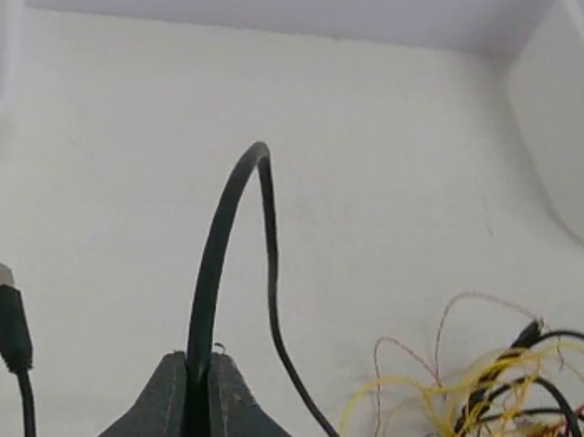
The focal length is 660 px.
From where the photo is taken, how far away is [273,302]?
1.963 feet

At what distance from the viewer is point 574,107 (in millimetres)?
774

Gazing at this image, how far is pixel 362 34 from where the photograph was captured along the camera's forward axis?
0.877 metres

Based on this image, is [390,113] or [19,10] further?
[390,113]

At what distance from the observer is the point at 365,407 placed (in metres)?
0.568

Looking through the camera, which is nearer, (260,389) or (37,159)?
(260,389)

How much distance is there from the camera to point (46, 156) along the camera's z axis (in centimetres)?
61.2

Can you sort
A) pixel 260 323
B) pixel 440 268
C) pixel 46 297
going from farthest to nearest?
pixel 440 268
pixel 260 323
pixel 46 297

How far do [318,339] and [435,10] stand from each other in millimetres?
485

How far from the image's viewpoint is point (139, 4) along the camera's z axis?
75.6 cm

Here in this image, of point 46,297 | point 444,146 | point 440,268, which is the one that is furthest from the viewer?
point 444,146

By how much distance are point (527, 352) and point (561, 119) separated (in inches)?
11.65

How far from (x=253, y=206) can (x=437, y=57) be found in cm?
39.8

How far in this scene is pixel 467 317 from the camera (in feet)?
2.201

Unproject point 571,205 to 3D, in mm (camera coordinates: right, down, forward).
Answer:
(306, -13, 787)

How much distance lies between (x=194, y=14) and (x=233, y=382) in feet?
2.389

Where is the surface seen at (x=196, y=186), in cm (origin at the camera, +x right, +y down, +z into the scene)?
(-10.0, -3.1, 65.3)

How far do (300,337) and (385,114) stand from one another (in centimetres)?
33.7

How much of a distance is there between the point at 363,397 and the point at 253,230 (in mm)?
191

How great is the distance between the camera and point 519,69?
0.895 m

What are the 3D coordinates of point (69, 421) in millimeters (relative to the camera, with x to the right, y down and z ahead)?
(-174, 156, 474)

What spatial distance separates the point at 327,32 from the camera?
33.94 inches
